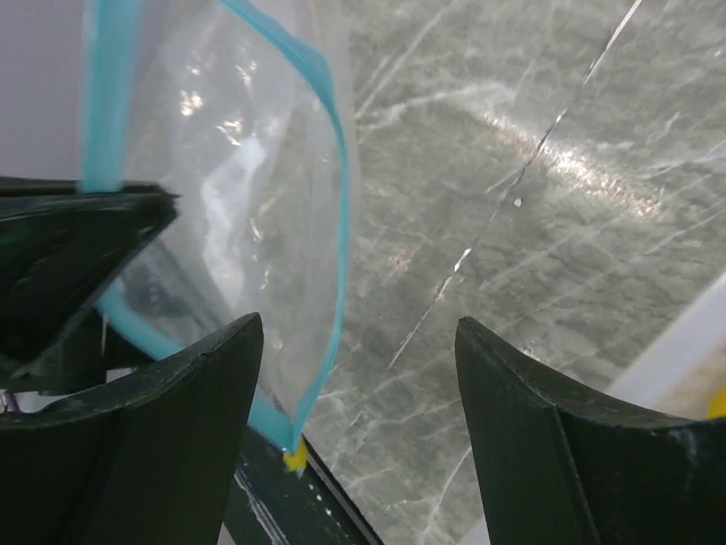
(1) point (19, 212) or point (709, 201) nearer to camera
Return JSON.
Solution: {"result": "point (19, 212)"}
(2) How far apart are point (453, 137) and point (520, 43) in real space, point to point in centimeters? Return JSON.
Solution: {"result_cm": 7.1}
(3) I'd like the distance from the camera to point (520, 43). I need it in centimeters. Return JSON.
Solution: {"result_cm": 28.3}
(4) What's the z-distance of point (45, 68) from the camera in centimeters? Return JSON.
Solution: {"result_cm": 52.4}
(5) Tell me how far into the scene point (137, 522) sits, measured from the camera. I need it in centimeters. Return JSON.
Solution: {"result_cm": 7.5}
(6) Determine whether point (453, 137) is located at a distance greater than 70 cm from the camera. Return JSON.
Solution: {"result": false}
